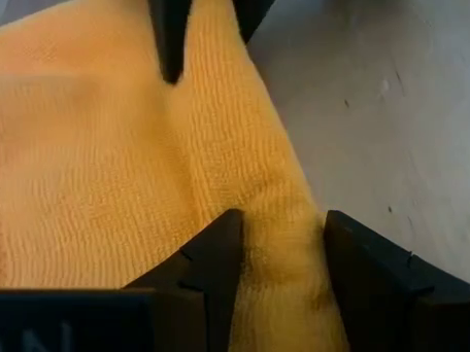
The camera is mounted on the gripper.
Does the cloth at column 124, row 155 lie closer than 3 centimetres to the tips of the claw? no
